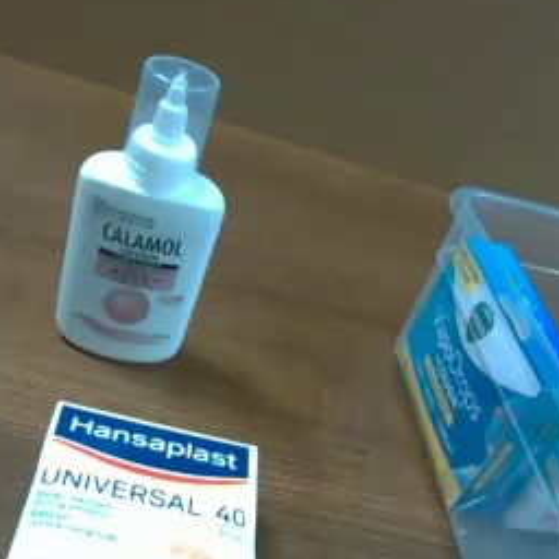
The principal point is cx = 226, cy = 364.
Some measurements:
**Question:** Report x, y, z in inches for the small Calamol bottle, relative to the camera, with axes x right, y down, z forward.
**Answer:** [-1.2, -2.5, 11.3]

